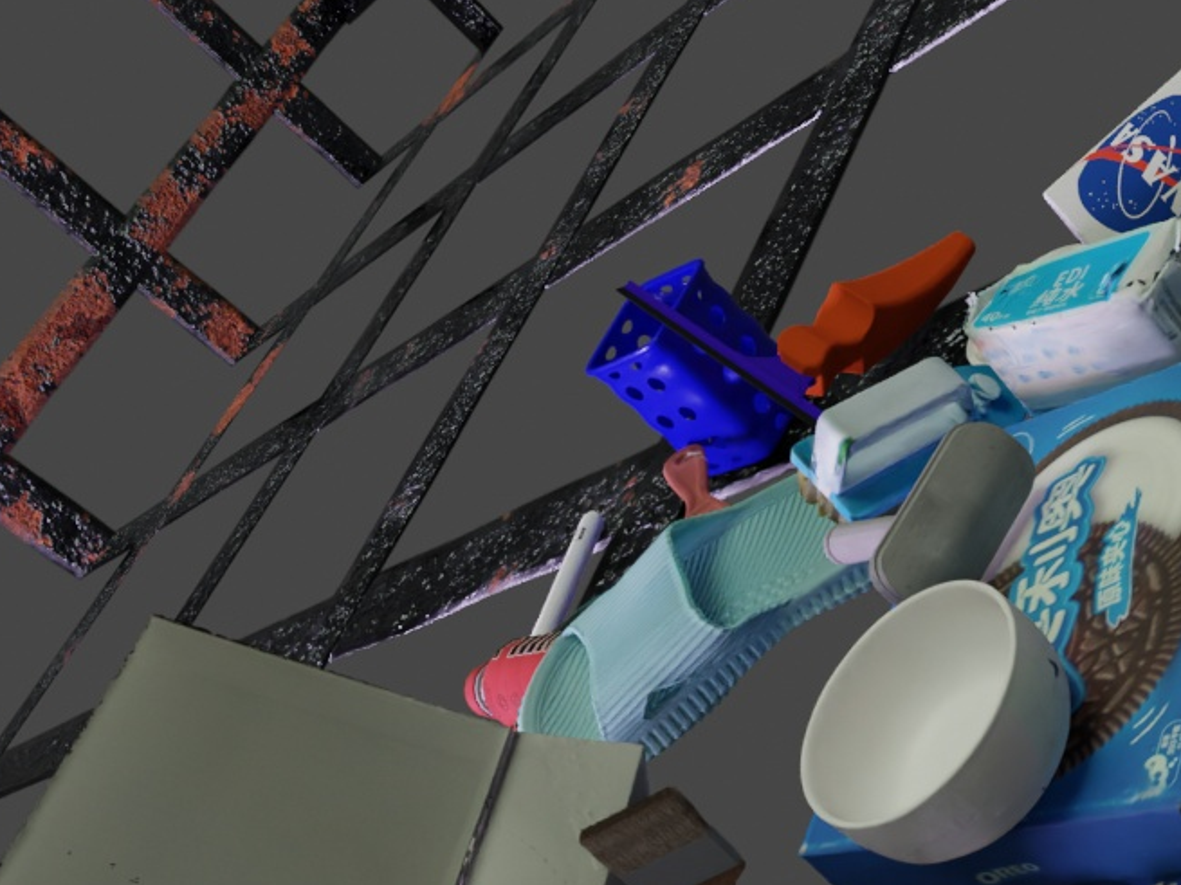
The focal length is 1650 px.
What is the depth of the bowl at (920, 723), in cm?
60.8
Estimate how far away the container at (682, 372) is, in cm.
109.8
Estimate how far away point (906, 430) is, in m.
0.803
